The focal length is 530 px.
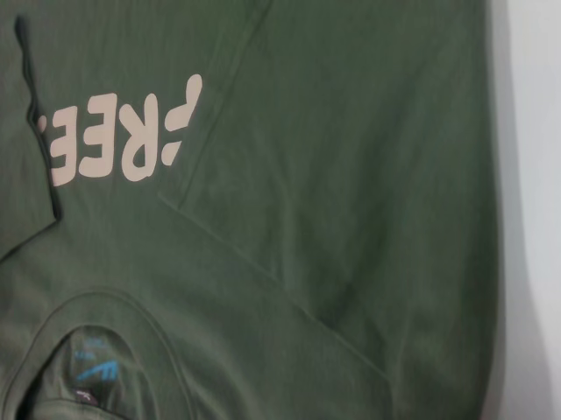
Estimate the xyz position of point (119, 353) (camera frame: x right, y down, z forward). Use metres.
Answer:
(-0.097, 0.083, 0.311)

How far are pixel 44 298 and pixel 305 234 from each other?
215 mm

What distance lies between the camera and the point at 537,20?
0.624ft

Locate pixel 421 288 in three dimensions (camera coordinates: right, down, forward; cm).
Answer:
(5.2, 3.0, 20.6)

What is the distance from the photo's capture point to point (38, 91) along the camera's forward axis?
0.40 m

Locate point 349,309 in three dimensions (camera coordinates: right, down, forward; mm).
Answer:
(27, 41, 224)

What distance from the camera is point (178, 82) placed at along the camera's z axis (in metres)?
0.30

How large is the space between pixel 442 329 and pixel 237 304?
4.02 inches

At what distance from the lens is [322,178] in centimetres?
23.6

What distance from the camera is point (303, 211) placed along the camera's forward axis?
0.24 m

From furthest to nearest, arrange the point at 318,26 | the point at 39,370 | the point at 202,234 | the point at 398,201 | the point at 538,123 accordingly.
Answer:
the point at 39,370 > the point at 202,234 > the point at 318,26 > the point at 398,201 > the point at 538,123

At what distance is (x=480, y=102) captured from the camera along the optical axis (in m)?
0.20

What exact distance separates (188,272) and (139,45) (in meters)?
0.15

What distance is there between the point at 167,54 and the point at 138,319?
154mm

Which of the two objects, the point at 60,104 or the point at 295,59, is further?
the point at 60,104

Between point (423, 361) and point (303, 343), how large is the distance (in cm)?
5.5

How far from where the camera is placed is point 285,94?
10.01 inches

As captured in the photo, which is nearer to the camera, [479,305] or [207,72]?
[479,305]

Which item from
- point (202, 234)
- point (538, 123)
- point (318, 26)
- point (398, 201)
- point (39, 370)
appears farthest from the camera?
point (39, 370)

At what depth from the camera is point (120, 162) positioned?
0.33 metres

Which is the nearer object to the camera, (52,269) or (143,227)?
(143,227)

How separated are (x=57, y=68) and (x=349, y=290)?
282 mm

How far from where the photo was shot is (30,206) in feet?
1.26
